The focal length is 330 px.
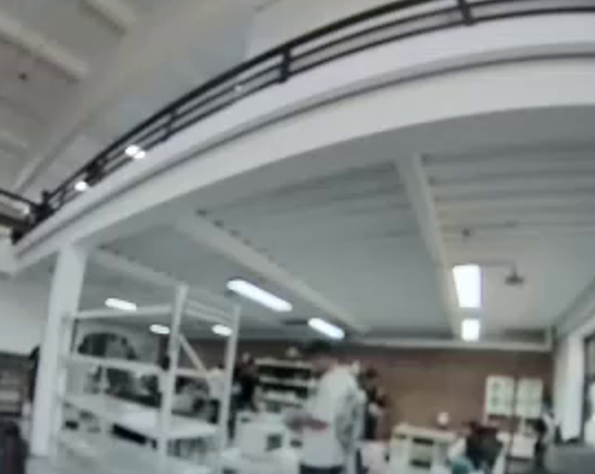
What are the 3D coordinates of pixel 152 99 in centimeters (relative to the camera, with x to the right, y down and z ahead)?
(-204.9, -212.2, 472.9)

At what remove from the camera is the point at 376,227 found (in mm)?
3064

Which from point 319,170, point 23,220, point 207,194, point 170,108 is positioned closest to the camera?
point 319,170

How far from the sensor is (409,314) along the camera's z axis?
5499mm

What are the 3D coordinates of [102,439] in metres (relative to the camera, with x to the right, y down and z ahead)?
(-1.926, 1.882, 2.447)

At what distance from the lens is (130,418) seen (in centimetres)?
203.0

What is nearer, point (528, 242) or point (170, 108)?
point (528, 242)

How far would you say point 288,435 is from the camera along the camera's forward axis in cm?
257.8

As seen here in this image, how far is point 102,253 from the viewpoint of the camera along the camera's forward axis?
3.920 metres

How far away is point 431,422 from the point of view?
5.429 m

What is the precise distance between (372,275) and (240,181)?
8.312ft

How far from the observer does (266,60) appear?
273.8 centimetres

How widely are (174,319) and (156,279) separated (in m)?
2.965

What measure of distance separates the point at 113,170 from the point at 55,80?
343.1 cm

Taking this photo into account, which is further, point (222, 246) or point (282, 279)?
point (282, 279)

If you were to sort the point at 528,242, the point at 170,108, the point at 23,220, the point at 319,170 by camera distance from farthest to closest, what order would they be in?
the point at 23,220, the point at 170,108, the point at 528,242, the point at 319,170

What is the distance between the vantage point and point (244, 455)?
2.247 m

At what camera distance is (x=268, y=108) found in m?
1.966

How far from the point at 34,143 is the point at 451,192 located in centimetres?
827.3

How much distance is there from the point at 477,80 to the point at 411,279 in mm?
2940

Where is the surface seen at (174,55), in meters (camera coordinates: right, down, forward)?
(-1.470, -2.380, 4.064)

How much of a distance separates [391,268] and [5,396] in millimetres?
6683

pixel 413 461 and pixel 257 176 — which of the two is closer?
pixel 257 176
